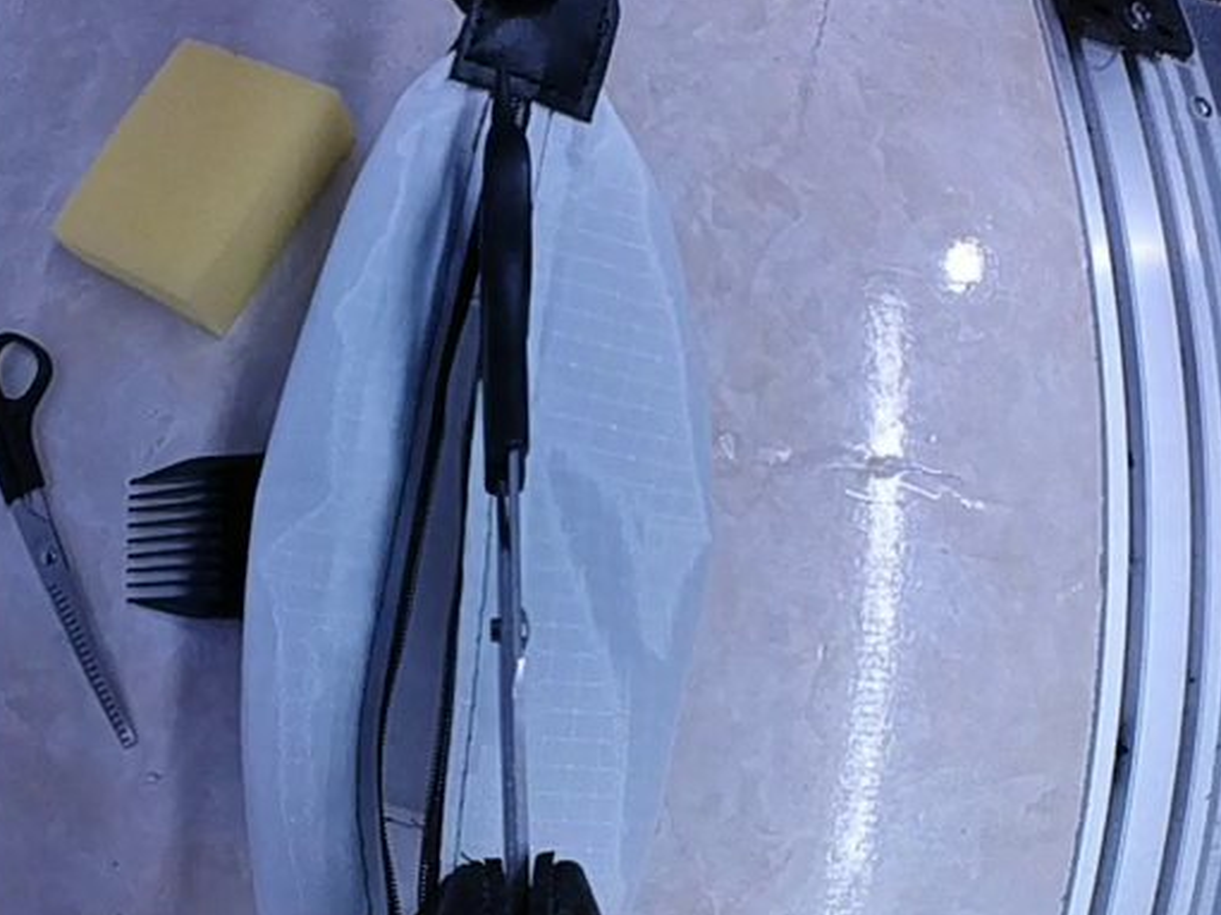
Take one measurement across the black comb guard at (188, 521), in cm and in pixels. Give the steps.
True size ≈ 4.8 cm
Endpoints: (176, 614), (197, 460)
Size in the image = √((197 − 176)² + (614 − 460)²) = 155 px
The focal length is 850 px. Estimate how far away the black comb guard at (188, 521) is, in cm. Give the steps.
Depth = focal length × true size ÷ size in the image = 850 × 4.8 ÷ 155 = 26.3 cm
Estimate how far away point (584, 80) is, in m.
0.156
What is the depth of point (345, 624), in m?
0.147
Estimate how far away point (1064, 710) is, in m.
0.221
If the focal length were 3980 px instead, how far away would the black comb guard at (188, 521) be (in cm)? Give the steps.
Depth = focal length × true size ÷ size in the image = 3980 × 4.8 ÷ 155 = 123.3 cm
